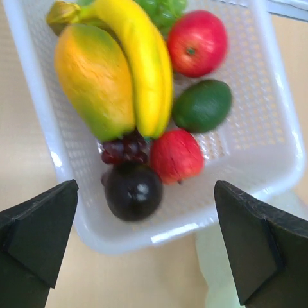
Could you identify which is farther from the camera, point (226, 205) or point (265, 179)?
point (265, 179)

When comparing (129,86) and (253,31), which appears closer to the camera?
(129,86)

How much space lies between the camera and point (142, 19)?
0.831 ft

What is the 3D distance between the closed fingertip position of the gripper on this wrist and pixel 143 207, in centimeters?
10.8

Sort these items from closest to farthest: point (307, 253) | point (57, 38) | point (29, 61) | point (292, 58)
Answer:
point (307, 253), point (29, 61), point (57, 38), point (292, 58)

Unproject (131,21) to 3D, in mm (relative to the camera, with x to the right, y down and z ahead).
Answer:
(-22, -131, 249)

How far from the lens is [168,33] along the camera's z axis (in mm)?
310

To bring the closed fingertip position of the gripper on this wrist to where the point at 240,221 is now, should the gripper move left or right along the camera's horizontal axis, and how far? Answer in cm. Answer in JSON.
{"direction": "right", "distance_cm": 4.2}

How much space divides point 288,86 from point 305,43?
0.205m

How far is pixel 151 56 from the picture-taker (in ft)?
0.831

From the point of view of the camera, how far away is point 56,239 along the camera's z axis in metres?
0.118

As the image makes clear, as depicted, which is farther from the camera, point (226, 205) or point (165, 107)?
point (165, 107)

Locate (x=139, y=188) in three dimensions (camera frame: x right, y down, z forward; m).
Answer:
(-0.014, 0.035, 0.250)

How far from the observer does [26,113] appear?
0.325 metres

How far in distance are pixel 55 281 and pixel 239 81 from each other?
0.307 m

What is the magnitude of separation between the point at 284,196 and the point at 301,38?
26.9cm

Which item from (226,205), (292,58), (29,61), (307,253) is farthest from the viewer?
(292,58)

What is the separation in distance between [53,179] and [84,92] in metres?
0.150

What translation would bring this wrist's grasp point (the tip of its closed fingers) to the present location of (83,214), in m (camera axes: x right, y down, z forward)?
(-0.062, 0.039, 0.088)

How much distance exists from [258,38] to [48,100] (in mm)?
241

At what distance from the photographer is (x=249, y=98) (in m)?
0.323

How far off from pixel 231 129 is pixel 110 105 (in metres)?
0.199

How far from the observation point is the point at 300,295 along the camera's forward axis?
0.066m

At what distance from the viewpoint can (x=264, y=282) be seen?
0.083 m

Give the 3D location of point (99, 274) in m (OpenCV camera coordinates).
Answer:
(-0.074, 0.162, 0.334)

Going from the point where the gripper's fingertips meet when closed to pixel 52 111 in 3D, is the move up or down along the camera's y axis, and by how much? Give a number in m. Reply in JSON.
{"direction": "up", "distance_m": 0.058}

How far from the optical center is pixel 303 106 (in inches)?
16.44
